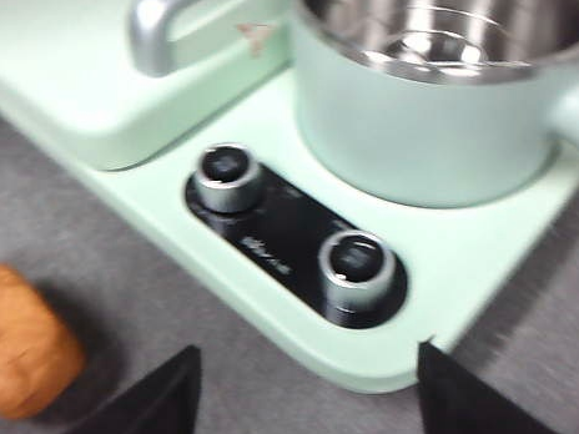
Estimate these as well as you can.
1. If the gripper were to line up with the orange-brown potato seen at column 6, row 338, would it shift left or right?
a. left
b. right
a
2. If the gripper were to line up with the small steamer seen at column 448, row 67, would it shift left or right?
a. right
b. left
a
3. Tell me the along-axis distance from the gripper's tips to the orange-brown potato seen at column 6, row 338.
a. 6 cm
b. 12 cm
b
4. by how far is the small steamer seen at column 448, row 67 above or below the gripper axis in the wrist cam image
a. up by 5 cm
b. down by 5 cm
a
